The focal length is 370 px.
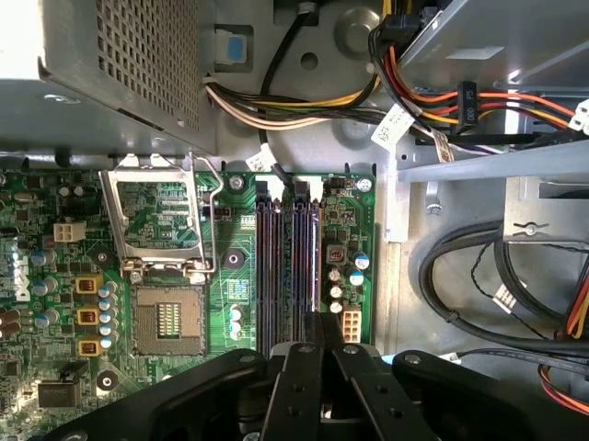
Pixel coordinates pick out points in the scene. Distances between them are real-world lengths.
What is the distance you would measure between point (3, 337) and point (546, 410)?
0.853ft

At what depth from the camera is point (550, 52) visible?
14.5 centimetres

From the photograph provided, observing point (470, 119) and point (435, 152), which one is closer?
point (470, 119)

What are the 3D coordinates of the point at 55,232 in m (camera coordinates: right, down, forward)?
(-0.127, 0.004, 0.191)

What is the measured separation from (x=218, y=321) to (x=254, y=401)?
11.0 centimetres

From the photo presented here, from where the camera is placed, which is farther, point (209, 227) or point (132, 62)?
point (209, 227)

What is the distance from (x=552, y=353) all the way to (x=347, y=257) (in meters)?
0.130

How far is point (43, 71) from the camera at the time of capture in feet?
0.201

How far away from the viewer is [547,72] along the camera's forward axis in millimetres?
167

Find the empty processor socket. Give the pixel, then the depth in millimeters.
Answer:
(167, 317), 210 millimeters

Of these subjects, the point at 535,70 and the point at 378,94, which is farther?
the point at 378,94

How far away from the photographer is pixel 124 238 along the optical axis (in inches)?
7.72

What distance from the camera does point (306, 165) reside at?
0.699 ft

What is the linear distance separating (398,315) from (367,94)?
0.442 feet

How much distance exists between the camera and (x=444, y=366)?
0.105 m

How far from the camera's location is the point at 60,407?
21.3 centimetres

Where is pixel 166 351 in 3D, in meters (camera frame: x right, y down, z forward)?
(-0.075, 0.074, 0.210)

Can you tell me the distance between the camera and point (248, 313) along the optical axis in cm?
21.2
